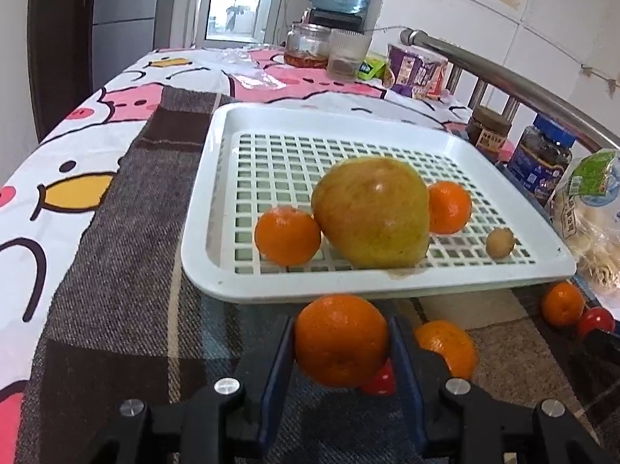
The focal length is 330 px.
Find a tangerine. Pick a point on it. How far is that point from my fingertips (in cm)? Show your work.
Where the fingertips would meet: at (339, 325), depth ~ 13.1 cm
Tangerine: at (340, 342), depth ~ 10.8 cm
Forward = object depth - fingertip depth = 10.8 - 13.1 = -2.3 cm
Right of the fingertips ~ 0.0 cm
Down from the fingertips ~ 0.0 cm
Distance = sqrt(forward**2 + right**2 + down**2) = sqrt((-2.3)**2 + 0.0**2 + 0.0**2) = 2.3 cm
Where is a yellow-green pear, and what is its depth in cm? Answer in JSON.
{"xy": [370, 212], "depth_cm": 17.2}
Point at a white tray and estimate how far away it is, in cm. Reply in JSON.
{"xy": [293, 285], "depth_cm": 15.8}
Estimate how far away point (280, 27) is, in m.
2.399
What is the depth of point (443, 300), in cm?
22.2
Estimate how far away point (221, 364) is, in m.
0.151
